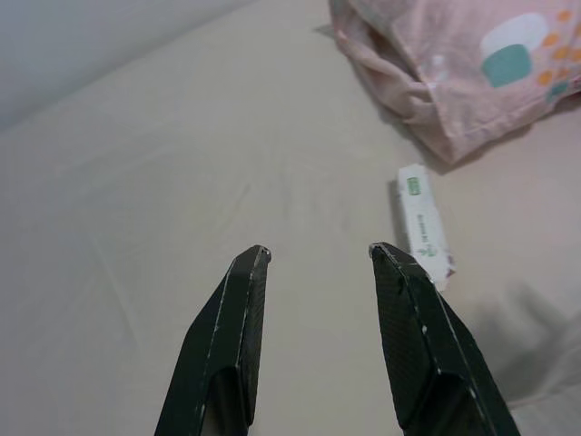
Operator: is the white packet seen at <426, 222> closer than 50 cm to the camera
Robot: yes
Operator: How far is the surface at <477, 86> to the white packet seen at <426, 222>?
Robot: roughly 16.8 cm
Operator: Checking: how far is the surface at <365, 32> from my camera right now?
Robot: roughly 58.1 cm
Operator: Distance of the surface at <111, 301> from the lens?
Robot: roughly 47.6 cm
Operator: Tell me the distance from the viewpoint to the surface at <283, 139>.
Robot: roughly 54.3 cm
Operator: Estimate depth: the surface at <383, 50>.
Robot: roughly 53.9 cm
Operator: Which is further into the scene, the surface at <477, 86> or the surface at <208, 312>?
Robot: the surface at <477, 86>
Operator: distance from camera to the surface at <254, 229>?
Robot: roughly 47.5 cm
